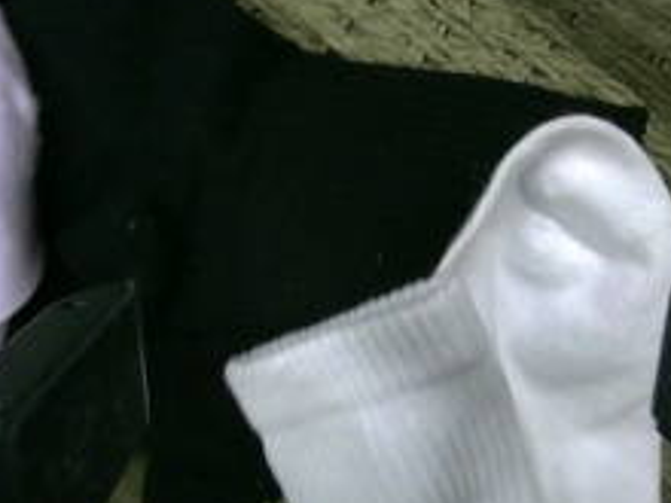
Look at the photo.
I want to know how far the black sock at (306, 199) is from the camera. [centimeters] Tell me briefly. Roughly 17.8 centimeters.
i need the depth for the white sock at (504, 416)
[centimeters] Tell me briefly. It's about 15.0 centimeters away.
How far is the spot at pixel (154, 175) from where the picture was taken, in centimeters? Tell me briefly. The camera is 17.6 centimeters from the spot at pixel (154, 175).
